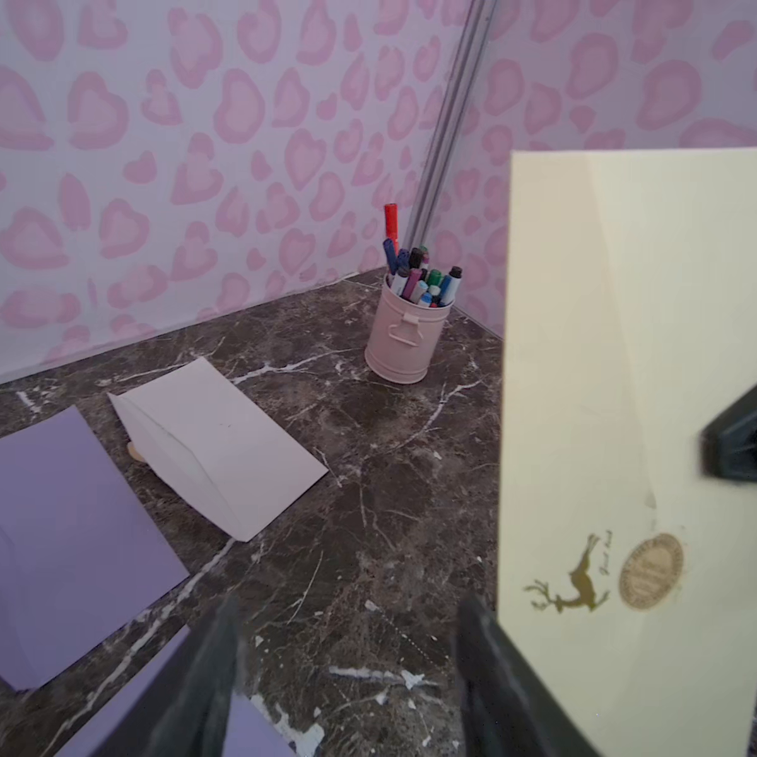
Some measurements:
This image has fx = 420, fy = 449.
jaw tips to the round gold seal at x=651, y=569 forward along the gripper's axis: 0.028 meters
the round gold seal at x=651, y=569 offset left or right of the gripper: 0.093 meters to the right
